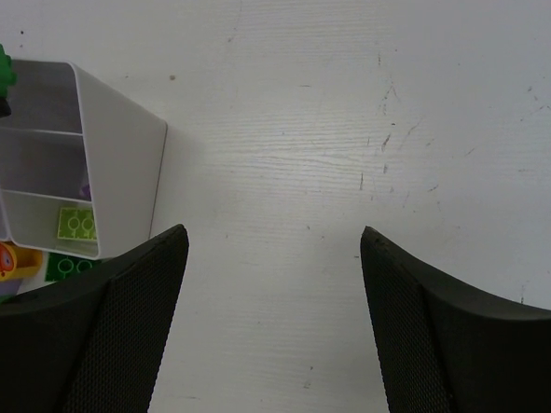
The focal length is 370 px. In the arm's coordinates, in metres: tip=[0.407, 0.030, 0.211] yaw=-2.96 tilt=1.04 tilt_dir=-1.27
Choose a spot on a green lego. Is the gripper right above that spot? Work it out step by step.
Green lego: at (75, 221)
Where the gripper would land: (324, 241)
Gap right in the image ~ -0.249 m
Gap up in the image ~ 0.018 m
Image right, in the arm's axes = (cos(yaw), sin(yaw)) = (cos(-2.96), sin(-2.96)) = (-0.984, -0.181)
Image up, in the arm's axes = (-sin(yaw), cos(yaw)) = (0.181, -0.984)
Move = gap right * image right + gap up * image up = -0.249 * (-0.984, -0.181) + 0.018 * (0.181, -0.984) = (0.248, 0.027) m
Target = tip + move = (0.407, 0.030) + (0.248, 0.027) = (0.655, 0.057) m
Distance to move = sqrt(0.248**2 + 0.027**2) = 0.249 m
Lined up (within 0.02 m)? 0.249 >= 0.02, so no
